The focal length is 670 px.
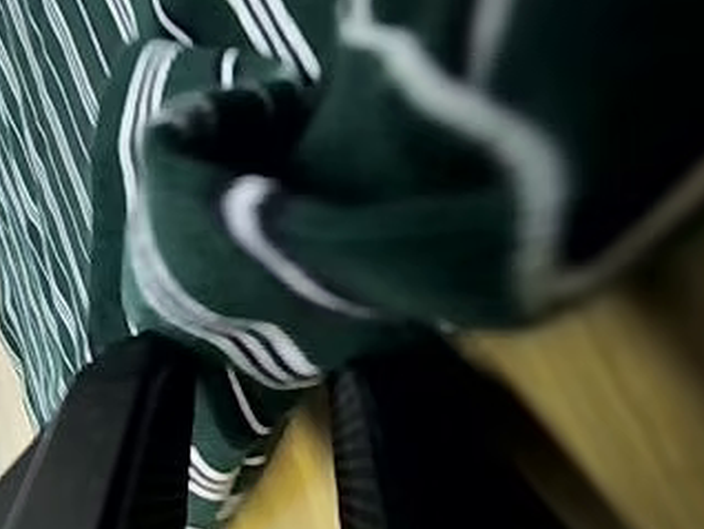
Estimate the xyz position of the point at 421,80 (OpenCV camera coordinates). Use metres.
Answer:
(0.006, -0.016, 0.061)

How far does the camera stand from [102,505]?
2.24 inches

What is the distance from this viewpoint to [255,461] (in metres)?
0.11

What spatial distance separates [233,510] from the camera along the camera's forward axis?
129 mm

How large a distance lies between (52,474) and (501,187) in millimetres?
49

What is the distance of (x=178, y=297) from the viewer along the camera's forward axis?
75 mm

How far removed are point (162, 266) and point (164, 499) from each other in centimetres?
2.5

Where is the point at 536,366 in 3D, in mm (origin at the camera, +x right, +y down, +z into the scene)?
(19, 11, 76)

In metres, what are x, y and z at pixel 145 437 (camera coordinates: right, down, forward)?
(-0.021, 0.017, 0.064)

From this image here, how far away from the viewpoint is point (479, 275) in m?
0.07

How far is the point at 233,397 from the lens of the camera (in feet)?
0.30

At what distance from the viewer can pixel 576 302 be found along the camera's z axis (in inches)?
2.76

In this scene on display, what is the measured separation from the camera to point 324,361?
7.7 cm

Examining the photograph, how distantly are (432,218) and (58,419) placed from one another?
0.140ft

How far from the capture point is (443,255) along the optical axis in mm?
67
